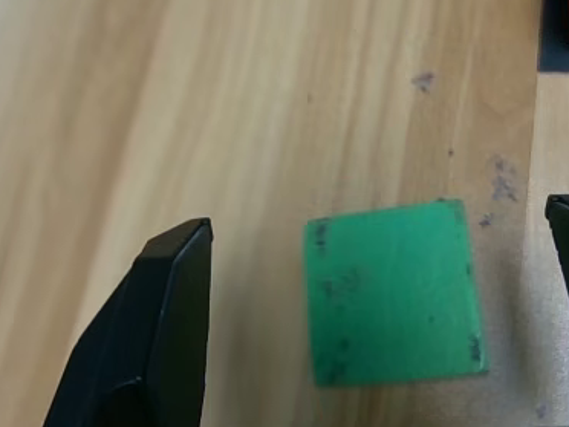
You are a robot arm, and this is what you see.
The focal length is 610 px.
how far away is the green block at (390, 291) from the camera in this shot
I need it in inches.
5.4 in
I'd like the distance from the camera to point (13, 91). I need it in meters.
0.235 m
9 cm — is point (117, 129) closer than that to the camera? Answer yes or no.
no
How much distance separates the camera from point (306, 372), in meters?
0.172 m
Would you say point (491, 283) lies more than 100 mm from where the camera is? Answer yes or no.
yes
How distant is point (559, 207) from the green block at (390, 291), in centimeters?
4.1 cm
